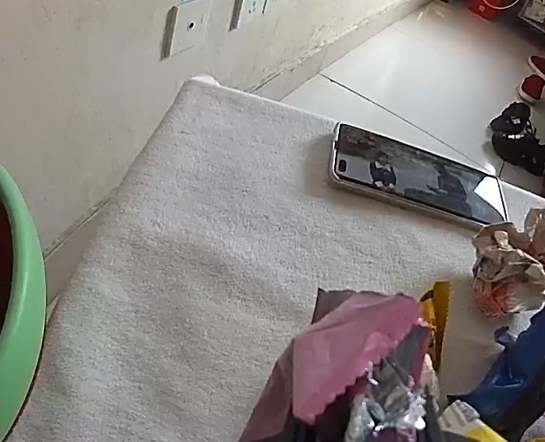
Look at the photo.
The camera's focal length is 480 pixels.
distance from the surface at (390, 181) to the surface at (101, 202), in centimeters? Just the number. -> 55.1
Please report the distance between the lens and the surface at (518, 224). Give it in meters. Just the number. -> 0.387
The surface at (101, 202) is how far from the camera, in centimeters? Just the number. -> 77.1
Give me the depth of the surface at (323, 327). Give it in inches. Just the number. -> 4.5
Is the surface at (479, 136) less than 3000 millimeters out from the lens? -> Yep
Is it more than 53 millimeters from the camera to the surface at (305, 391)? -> Yep
